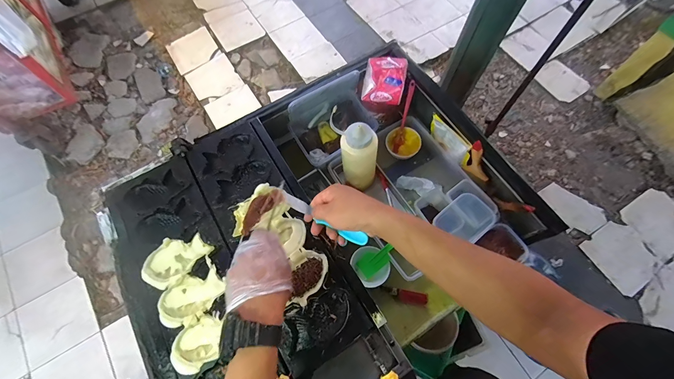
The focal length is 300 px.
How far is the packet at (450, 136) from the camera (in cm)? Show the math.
Opposite edges: (430, 124), (468, 159)
True span ≈ 12.7 cm
Apparent span = √((468 − 430)² + (159 − 124)²) = 52 px
Distance = focal length × true span / apparent span = 300 × 12.7 / 52 = 73.3 cm
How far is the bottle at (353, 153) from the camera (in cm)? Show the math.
Opposite edges: (336, 105), (359, 189)
True span ≈ 20.3 cm
Apparent span = √((359 − 336)² + (189 − 105)²) = 87 px
Distance = focal length × true span / apparent span = 300 × 20.3 / 87 = 70.0 cm
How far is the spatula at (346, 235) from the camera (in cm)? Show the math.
Opposite edges: (285, 198), (367, 242)
True span ≈ 16.1 cm
Apparent span = √((367 − 285)² + (242 − 198)²) = 93 px
Distance = focal length × true span / apparent span = 300 × 16.1 / 93 = 51.9 cm
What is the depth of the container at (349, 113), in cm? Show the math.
Opposite edges: (301, 149), (372, 113)
True span ≈ 20.9 cm
Apparent span = √((372 − 301)² + (149 − 113)²) = 80 px
Distance = focal length × true span / apparent span = 300 × 20.9 / 80 = 78.4 cm
